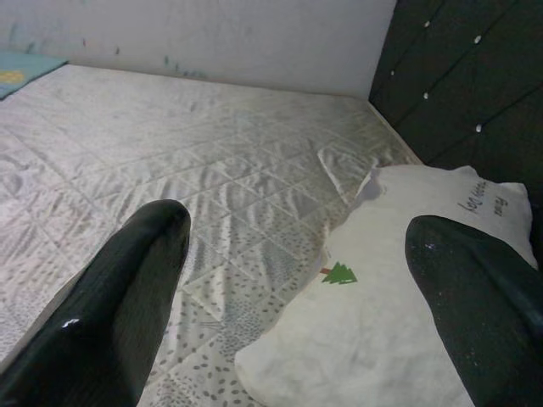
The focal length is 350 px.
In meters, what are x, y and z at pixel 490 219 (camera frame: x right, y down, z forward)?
(0.332, 0.025, 0.532)

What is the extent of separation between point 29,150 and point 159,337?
35.49 inches

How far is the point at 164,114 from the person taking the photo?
3.453 ft

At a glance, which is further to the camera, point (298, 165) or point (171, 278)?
point (298, 165)

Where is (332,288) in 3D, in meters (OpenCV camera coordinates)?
(0.071, 0.108, 0.432)

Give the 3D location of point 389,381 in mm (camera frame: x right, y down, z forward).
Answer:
(114, 180, 346)

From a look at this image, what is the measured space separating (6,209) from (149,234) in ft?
2.350

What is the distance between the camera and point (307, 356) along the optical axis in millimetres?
384

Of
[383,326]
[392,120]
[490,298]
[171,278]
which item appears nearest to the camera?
[490,298]

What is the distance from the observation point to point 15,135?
0.835m

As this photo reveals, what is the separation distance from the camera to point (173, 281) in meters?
0.092

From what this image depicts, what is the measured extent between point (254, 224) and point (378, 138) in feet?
2.136

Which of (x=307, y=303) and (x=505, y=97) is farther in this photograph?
(x=505, y=97)

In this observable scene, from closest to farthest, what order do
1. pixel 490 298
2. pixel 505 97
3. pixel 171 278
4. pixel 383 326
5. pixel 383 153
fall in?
pixel 490 298
pixel 171 278
pixel 383 326
pixel 505 97
pixel 383 153

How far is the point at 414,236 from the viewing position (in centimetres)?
10.1

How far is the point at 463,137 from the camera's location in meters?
0.880

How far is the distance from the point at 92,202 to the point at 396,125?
3.232ft

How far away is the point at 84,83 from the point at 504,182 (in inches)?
49.77

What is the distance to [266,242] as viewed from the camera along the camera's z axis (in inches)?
25.81

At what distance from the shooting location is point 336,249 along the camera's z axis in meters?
0.505

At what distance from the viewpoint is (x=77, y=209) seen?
0.653 metres

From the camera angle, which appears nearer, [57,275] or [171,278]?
[171,278]

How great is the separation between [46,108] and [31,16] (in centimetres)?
51.3
